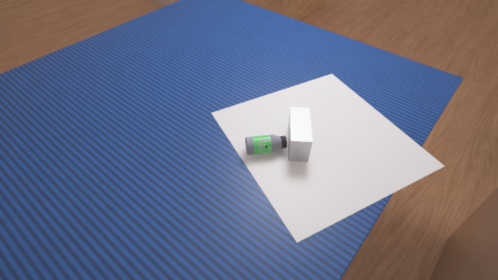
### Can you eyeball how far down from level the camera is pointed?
Around 46°.

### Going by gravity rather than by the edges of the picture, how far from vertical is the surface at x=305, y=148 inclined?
Around 0°.

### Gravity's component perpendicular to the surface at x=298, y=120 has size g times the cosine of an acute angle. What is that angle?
Around 0°.

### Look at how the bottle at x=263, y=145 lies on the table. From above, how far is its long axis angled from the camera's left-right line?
Around 9°.

